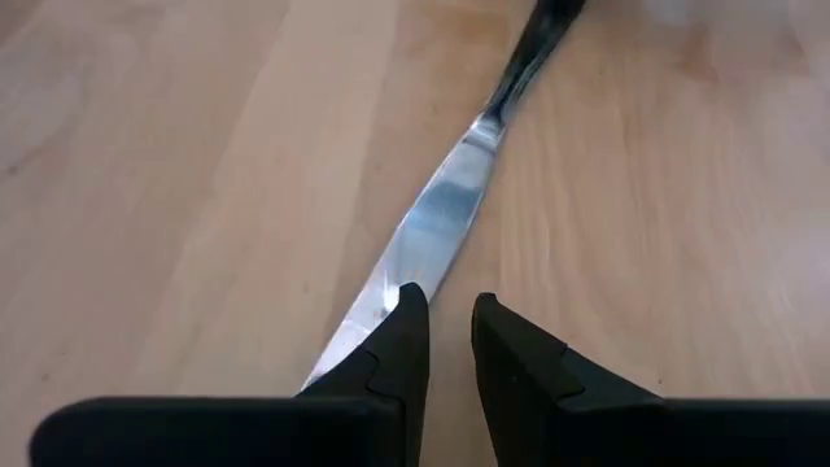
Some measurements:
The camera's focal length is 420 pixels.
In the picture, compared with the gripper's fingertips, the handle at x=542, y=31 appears higher.
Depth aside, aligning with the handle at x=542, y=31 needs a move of 42 millimeters right and 77 millimeters up.
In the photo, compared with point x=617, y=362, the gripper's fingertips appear higher.
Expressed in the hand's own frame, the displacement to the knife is 5 millimeters left, 14 millimeters up and 26 millimeters forward.
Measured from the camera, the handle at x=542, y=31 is 175 millimeters away.
